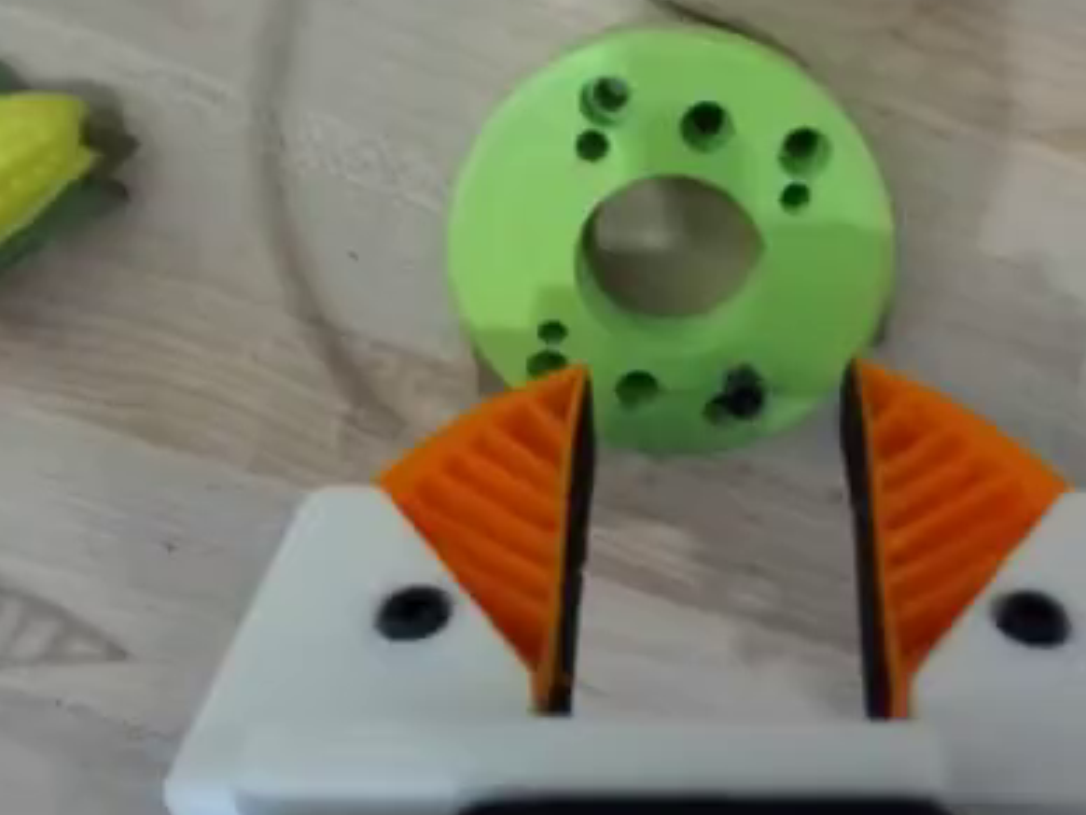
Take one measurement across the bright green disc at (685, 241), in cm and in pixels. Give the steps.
Actual span: about 8.6 cm
Opposite edges: (488, 126), (863, 345)
Span in pixels = sqrt((863 - 488)^2 + (345 - 126)^2) = 434 px
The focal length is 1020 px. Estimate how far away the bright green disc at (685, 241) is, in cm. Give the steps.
Depth = focal length * actual span / span in pixels = 1020 * 8.6 / 434 = 20.2 cm
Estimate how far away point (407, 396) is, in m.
0.237
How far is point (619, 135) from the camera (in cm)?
19.2
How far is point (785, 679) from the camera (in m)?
0.271
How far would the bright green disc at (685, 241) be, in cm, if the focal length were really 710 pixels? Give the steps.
Depth = focal length * actual span / span in pixels = 710 * 8.6 / 434 = 14.1 cm
